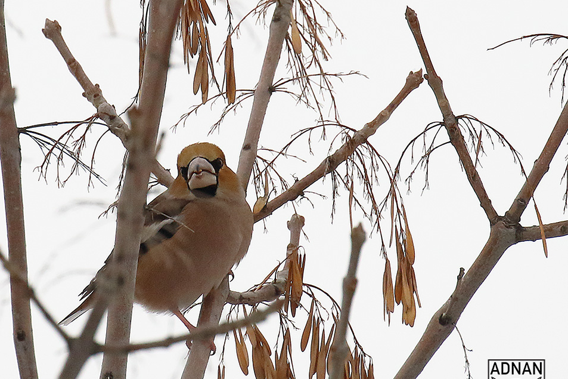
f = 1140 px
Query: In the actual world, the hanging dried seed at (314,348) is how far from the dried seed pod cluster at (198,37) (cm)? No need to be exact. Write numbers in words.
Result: twenty-two centimetres
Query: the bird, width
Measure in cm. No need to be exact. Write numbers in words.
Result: eight centimetres
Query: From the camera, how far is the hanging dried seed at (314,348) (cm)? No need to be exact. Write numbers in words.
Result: seventy-five centimetres
